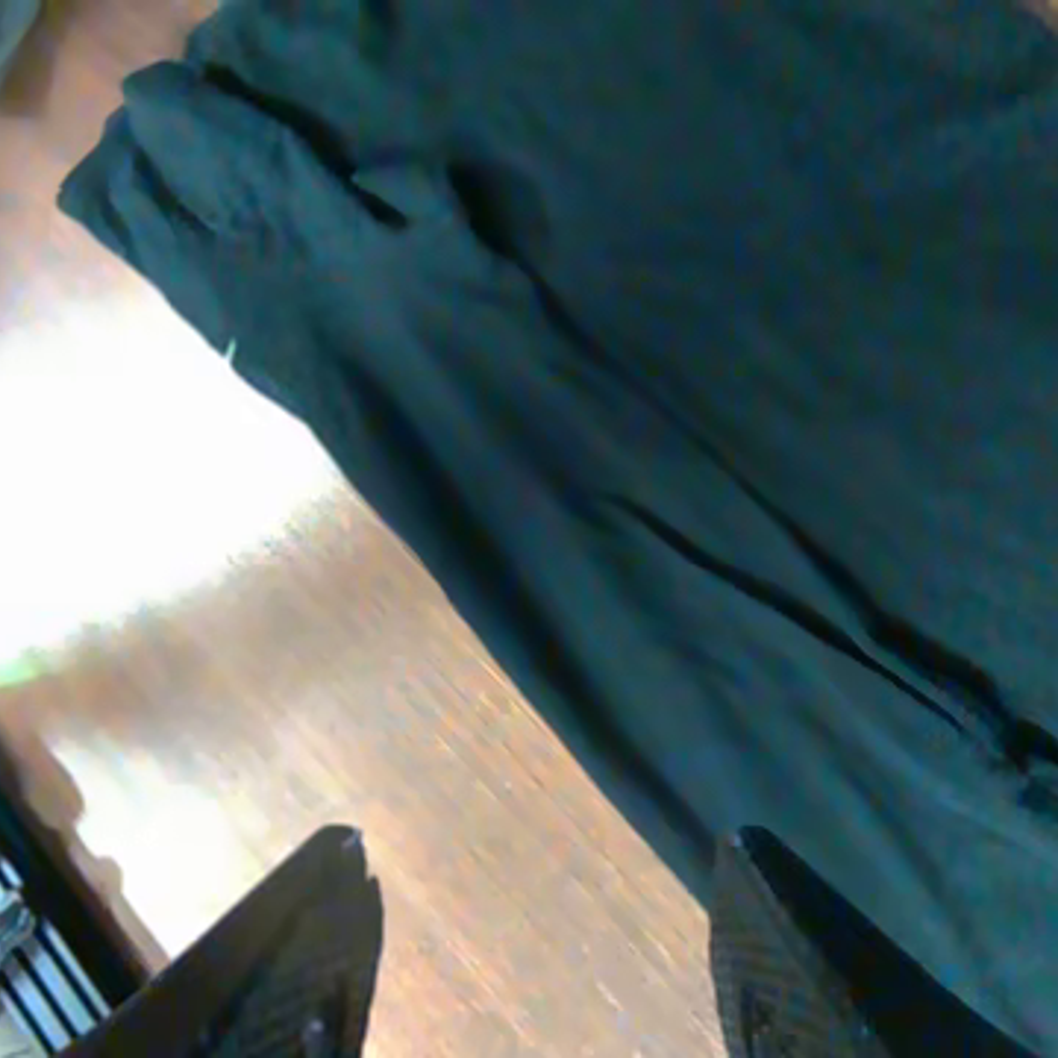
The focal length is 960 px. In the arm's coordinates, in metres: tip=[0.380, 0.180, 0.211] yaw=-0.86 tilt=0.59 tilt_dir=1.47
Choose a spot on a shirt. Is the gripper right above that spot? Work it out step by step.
Shirt: at (783, 442)
Spot straight below the gripper: (837, 637)
Gap right in the image ≈ -0.016 m
Gap up in the image ≈ 0.059 m
Image right, in the arm's axes = (cos(yaw), sin(yaw)) = (cos(-0.86), sin(-0.86)) = (0.652, -0.758)
Image up, in the arm's axes = (-sin(yaw), cos(yaw)) = (0.758, 0.652)
Move = gap right · image right + gap up · image up = -0.016 · (0.652, -0.758) + 0.059 · (0.758, 0.652) = (0.034, 0.051) m
New position = tip + move = (0.380, 0.180) + (0.034, 0.051) = (0.414, 0.231) m
Length of the move = √(0.034² + 0.051²) = 0.061 m
Lined up (within 0.02 m)? 0.061 ≥ 0.02, so no
